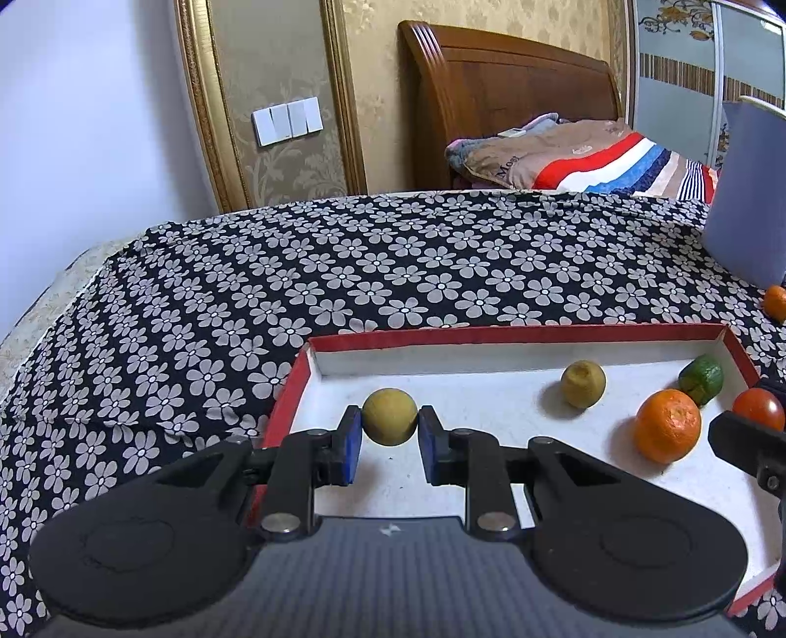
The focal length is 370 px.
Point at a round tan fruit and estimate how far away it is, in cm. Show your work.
Location: (389, 416)
Opposite edges: (389, 387), (389, 446)
Apparent size = 446 - 387 = 59 px
Physical size ≈ 2.5 cm
Distance from the camera = focal length × physical size / apparent size = 370 × 2.5 / 59 = 15.7 cm
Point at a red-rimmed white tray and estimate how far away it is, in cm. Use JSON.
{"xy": [491, 335], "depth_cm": 21.8}
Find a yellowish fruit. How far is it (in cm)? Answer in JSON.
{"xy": [583, 384], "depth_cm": 19.2}
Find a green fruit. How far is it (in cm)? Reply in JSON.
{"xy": [701, 379], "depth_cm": 17.5}
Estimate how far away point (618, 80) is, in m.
1.827
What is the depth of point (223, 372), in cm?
26.5
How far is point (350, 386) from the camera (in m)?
0.236
